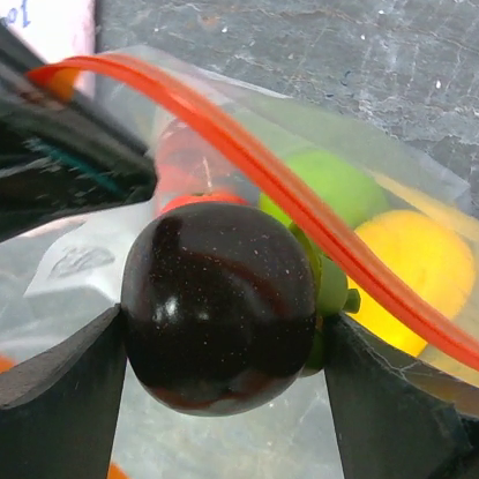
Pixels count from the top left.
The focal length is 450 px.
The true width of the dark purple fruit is 2 in.
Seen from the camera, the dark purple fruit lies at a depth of 5 in.
